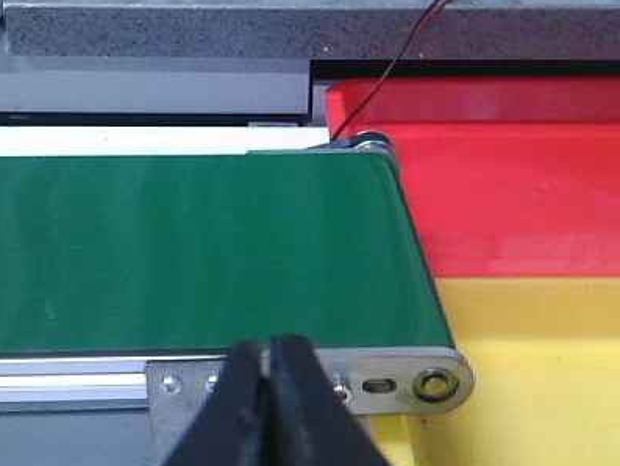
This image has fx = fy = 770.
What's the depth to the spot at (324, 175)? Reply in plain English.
In this image, the depth of the spot at (324, 175) is roughly 0.380 meters.

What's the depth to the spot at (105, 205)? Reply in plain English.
In this image, the depth of the spot at (105, 205) is roughly 0.353 meters.

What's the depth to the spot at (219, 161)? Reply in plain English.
In this image, the depth of the spot at (219, 161) is roughly 0.389 meters.

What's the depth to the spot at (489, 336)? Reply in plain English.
In this image, the depth of the spot at (489, 336) is roughly 0.384 meters.

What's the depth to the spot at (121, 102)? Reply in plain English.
In this image, the depth of the spot at (121, 102) is roughly 0.588 meters.

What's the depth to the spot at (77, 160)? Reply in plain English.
In this image, the depth of the spot at (77, 160) is roughly 0.387 meters.

